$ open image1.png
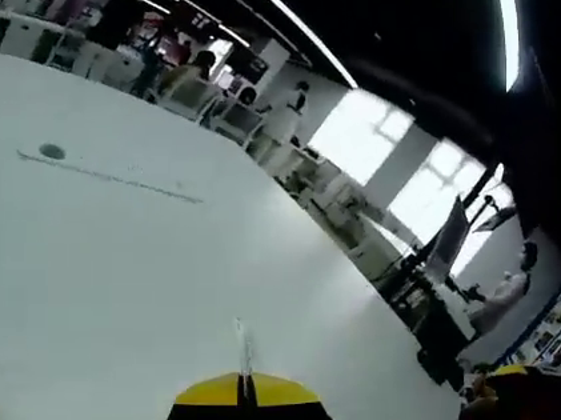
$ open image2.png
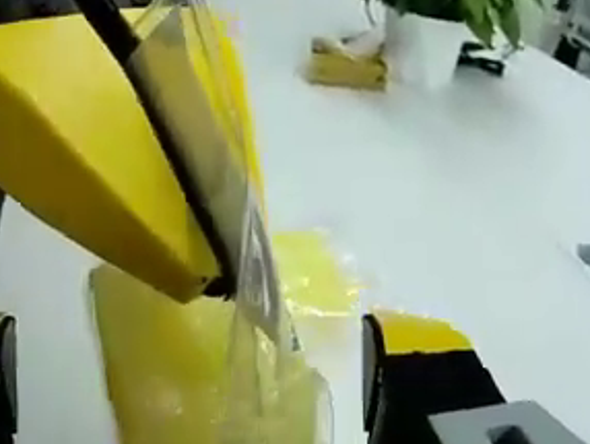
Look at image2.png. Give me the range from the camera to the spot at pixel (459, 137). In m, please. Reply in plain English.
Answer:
About 0.60 m.
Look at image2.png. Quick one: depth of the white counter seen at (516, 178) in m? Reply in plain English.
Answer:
Roughly 0.53 m.
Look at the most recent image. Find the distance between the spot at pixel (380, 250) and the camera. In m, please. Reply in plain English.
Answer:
0.42 m.
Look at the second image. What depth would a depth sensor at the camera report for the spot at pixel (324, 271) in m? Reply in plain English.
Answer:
About 0.34 m from the camera.
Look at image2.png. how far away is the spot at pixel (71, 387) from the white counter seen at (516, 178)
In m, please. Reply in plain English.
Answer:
About 0.55 m apart.
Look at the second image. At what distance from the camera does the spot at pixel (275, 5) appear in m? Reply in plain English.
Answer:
The depth is 1.09 m.
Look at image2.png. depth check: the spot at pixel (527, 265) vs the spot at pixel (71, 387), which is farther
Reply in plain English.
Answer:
The spot at pixel (527, 265) is deeper.
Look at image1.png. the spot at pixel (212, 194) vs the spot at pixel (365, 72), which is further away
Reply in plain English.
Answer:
It would be the spot at pixel (365, 72).
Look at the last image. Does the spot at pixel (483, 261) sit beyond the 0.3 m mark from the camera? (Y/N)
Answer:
Y
